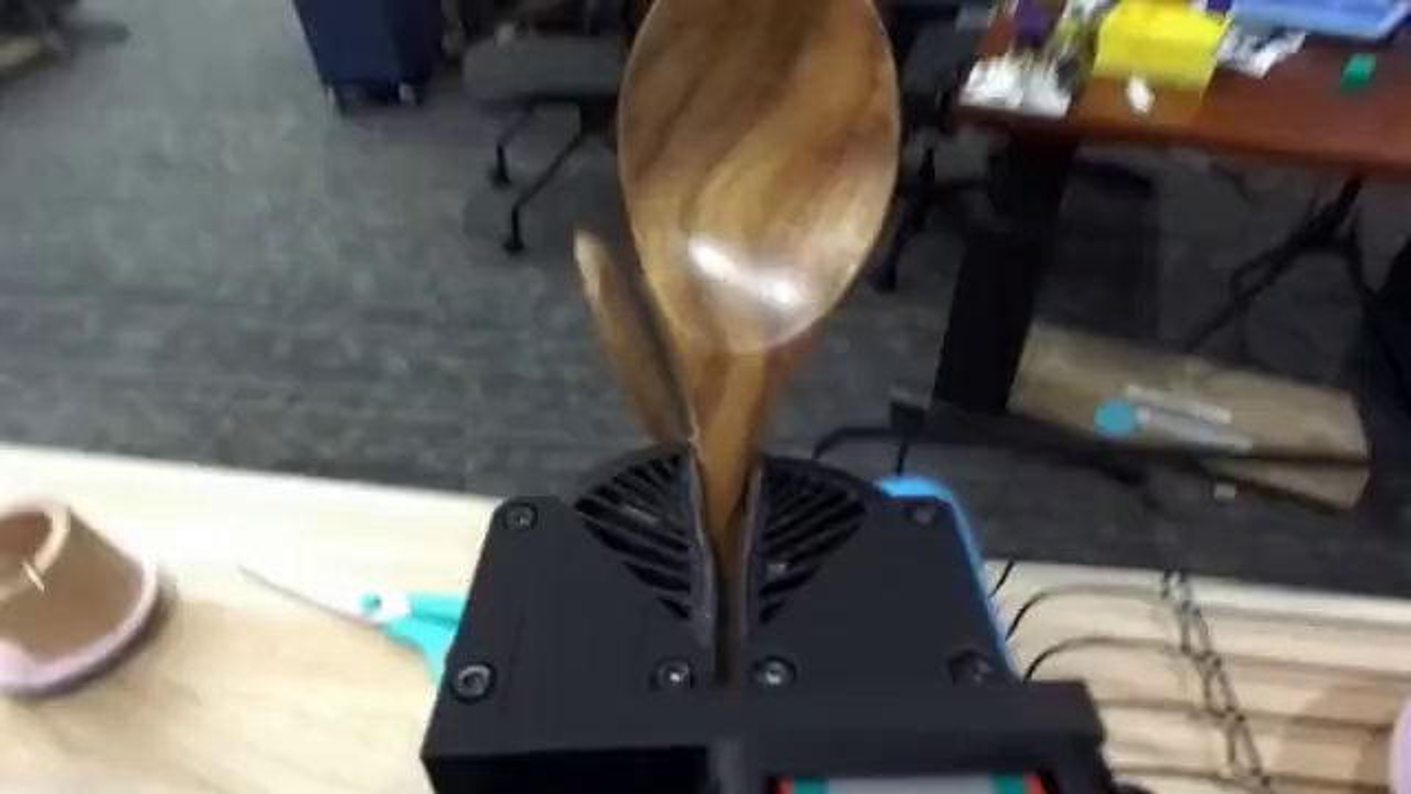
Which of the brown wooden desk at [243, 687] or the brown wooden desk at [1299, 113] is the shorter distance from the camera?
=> The brown wooden desk at [243, 687].
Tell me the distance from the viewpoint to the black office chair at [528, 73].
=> 221.8 cm.
